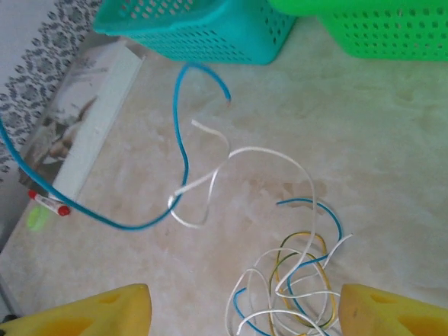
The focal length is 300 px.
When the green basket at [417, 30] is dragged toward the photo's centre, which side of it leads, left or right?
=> left
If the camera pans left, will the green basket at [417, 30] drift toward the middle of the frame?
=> no
